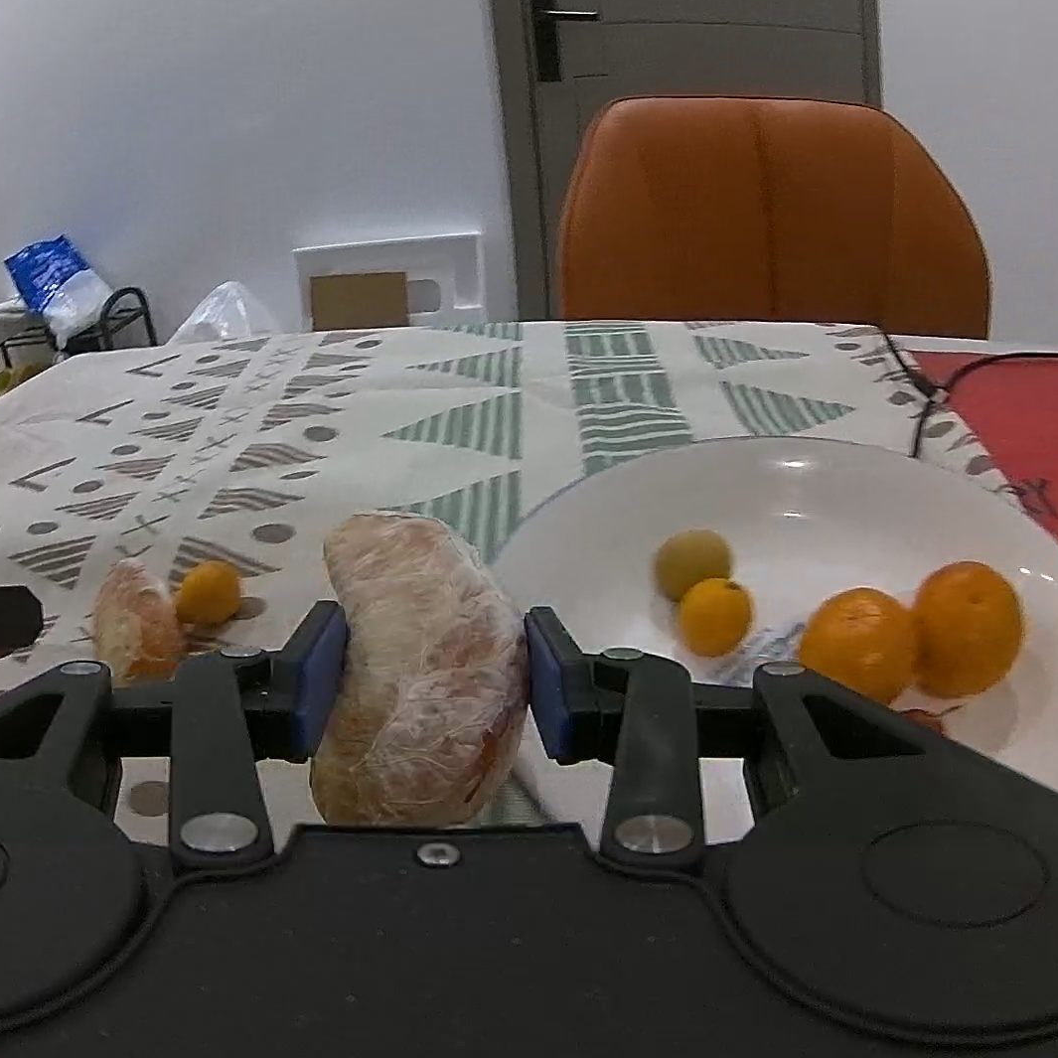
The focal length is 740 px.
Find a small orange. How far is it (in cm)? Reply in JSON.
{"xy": [207, 590], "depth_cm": 27.2}
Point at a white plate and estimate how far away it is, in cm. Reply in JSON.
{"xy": [914, 482], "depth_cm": 24.1}
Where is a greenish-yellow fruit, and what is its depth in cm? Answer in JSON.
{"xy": [691, 566], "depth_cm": 23.9}
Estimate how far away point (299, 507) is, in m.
0.338
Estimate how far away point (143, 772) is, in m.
0.208
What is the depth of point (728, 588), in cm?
21.9
